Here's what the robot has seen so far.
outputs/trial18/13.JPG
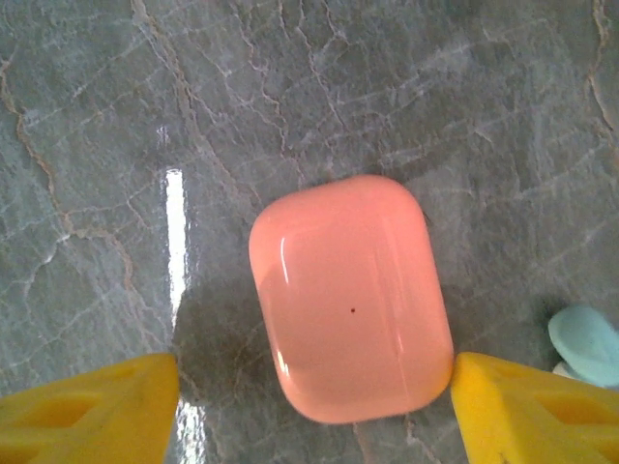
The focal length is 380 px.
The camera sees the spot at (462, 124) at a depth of 105 mm.
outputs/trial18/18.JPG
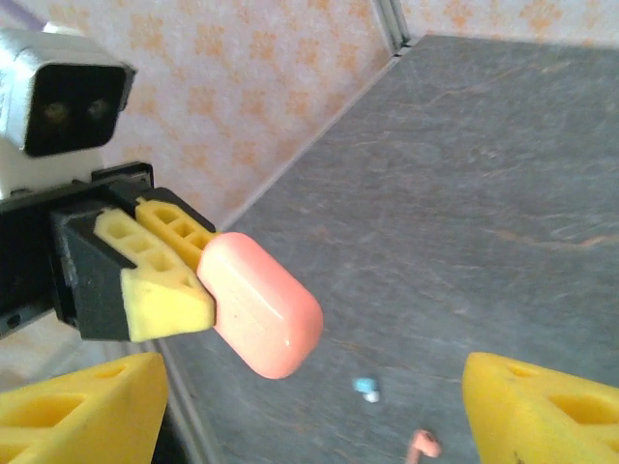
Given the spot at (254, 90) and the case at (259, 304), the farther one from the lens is the spot at (254, 90).
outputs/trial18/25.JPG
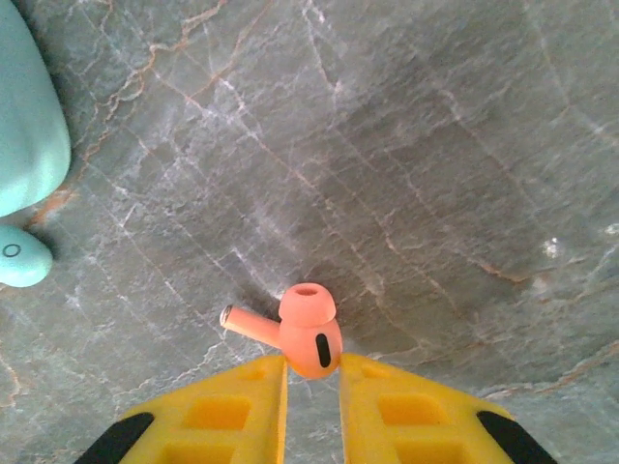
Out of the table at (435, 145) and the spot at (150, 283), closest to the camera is the table at (435, 145).
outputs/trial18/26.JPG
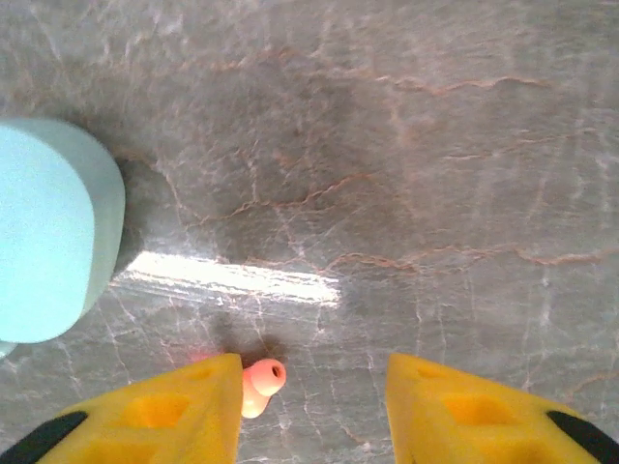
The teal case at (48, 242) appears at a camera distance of 91 mm.
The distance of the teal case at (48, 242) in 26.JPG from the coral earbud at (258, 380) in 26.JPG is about 74 mm.
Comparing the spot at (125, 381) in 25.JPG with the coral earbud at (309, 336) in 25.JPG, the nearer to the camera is the coral earbud at (309, 336) in 25.JPG.
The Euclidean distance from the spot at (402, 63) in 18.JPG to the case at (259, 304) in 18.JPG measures 682 mm.
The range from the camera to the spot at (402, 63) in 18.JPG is 703 mm.
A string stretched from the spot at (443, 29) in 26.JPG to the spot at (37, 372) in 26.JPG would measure 173 mm.
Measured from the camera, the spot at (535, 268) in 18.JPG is 377 mm away.
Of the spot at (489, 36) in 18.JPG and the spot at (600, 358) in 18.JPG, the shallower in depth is the spot at (600, 358) in 18.JPG.
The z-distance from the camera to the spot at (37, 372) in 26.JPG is 135 mm.
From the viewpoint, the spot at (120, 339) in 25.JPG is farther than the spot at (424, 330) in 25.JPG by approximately 34 mm.
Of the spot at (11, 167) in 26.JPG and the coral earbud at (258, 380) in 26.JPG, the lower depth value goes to the spot at (11, 167) in 26.JPG.
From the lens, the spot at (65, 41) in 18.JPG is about 147 mm away.
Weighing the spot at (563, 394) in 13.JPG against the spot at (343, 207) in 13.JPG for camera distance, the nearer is the spot at (563, 394) in 13.JPG.
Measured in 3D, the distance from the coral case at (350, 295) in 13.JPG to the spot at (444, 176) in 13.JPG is 45 mm.
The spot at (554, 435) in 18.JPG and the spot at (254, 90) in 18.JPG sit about 692 mm from each other.
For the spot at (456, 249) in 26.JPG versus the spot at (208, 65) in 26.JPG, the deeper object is the spot at (456, 249) in 26.JPG.
